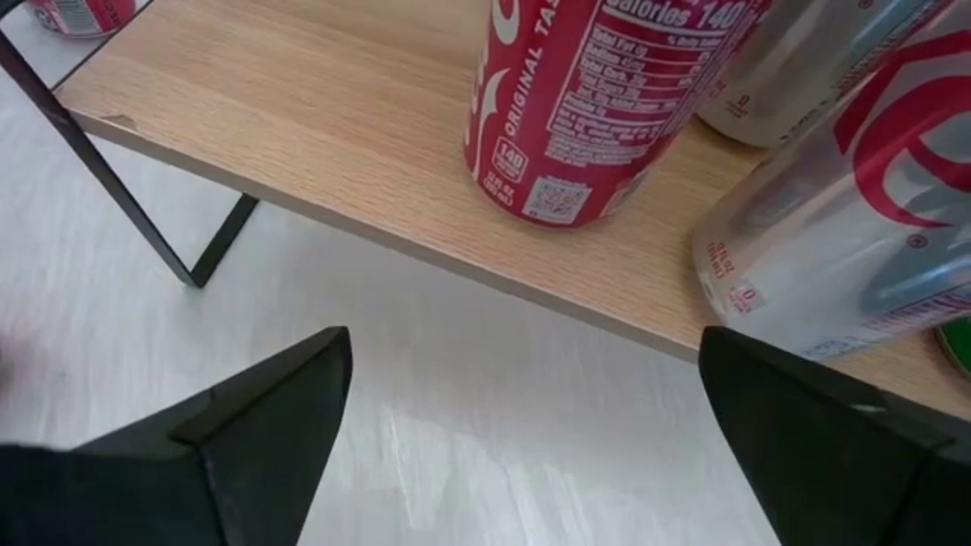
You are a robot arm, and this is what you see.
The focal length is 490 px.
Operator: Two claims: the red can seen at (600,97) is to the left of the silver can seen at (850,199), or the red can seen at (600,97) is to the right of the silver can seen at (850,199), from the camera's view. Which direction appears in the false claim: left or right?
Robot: right
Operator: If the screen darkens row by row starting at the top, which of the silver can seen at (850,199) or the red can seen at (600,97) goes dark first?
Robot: the red can
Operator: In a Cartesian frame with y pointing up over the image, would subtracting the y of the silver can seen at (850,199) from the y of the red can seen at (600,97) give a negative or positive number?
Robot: positive
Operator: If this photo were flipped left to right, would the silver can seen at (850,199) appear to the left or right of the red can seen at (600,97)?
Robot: left
